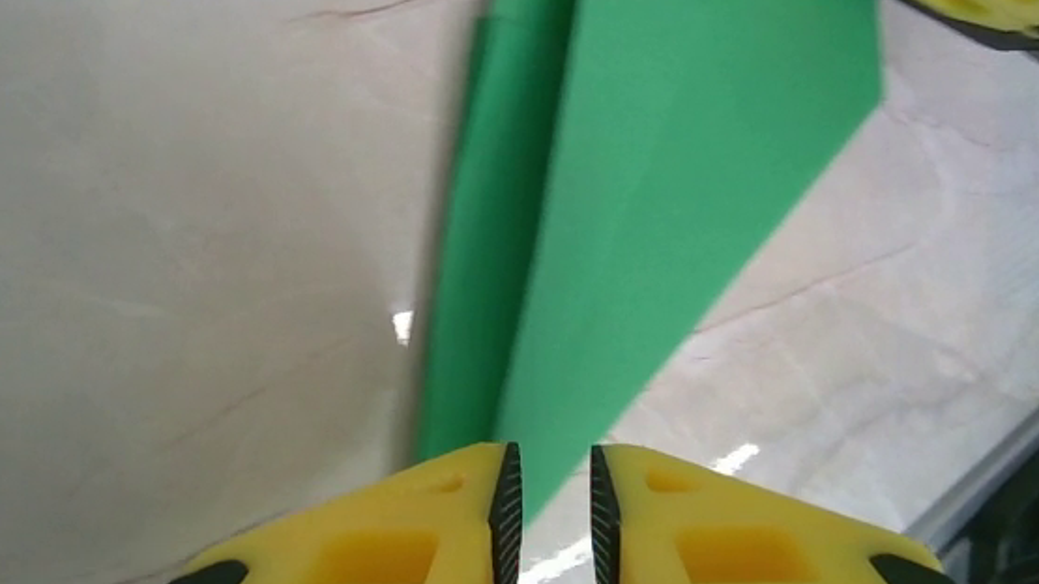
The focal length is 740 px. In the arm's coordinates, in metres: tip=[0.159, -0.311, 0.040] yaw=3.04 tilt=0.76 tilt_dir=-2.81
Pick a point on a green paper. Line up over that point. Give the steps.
Green paper: at (678, 68)
Where the gripper would land: (457, 422)
Offset right in the image ≈ 0.045 m
Offset up in the image ≈ 0.052 m
Image right, in the arm's axes = (cos(yaw), sin(yaw)) = (cos(3.04), sin(3.04)) = (-0.995, 0.101)
Image up, in the arm's axes = (-sin(yaw), cos(yaw)) = (-0.101, -0.995)
Move = offset right × image right + offset up × image up = 0.045 × (-0.995, 0.101) + 0.052 × (-0.101, -0.995) = (-0.050, -0.047) m
Goal = tip + move = (0.159, -0.311) + (-0.050, -0.047) = (0.109, -0.358) m
Distance to move = √((-0.050)² + (-0.047)²) = 0.069 m
Lined up before moving (within 0.02 m)? 0.069 ≥ 0.02, so no
